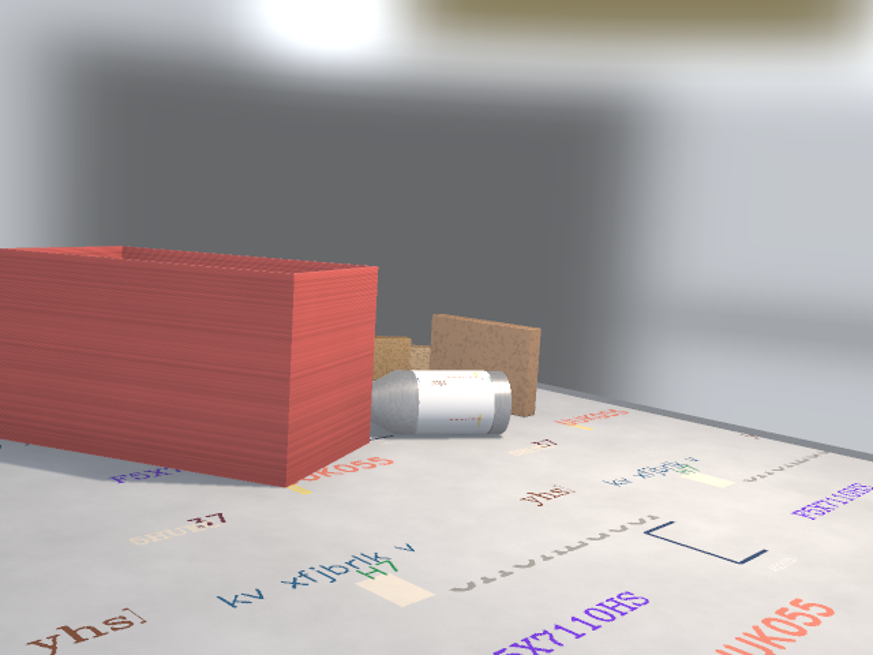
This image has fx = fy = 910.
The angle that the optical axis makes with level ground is 7°.
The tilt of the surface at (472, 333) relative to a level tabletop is 90°.
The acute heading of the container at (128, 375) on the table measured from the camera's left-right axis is 19°.
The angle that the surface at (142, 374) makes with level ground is 90°.
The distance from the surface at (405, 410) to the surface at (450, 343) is 186 mm.
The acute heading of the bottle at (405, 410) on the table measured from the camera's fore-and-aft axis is 74°.
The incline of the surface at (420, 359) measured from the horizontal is 90°.
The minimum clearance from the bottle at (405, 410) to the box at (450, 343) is 56 mm.
